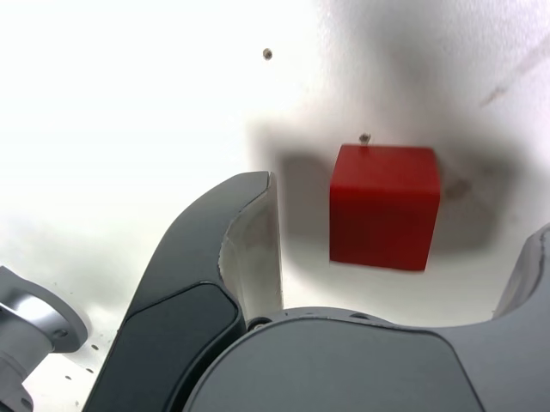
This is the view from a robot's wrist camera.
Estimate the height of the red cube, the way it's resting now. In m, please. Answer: 0.042 metres
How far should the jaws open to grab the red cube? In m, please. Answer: 0.039 metres
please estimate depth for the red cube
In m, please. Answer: 0.127 metres
